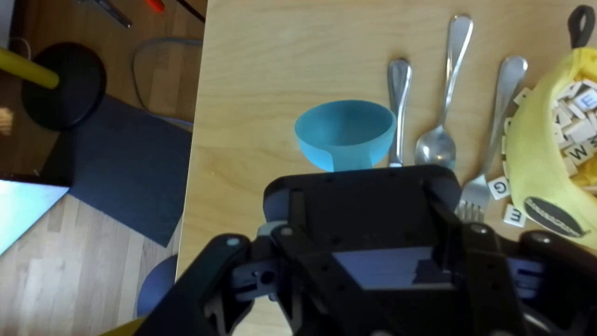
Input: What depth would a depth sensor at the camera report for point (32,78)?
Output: 119.8 centimetres
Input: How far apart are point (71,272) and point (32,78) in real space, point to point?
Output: 70.8 centimetres
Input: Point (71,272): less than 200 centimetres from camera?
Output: yes
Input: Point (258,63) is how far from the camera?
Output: 41.1 centimetres
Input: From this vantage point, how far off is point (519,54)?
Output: 36.5 centimetres
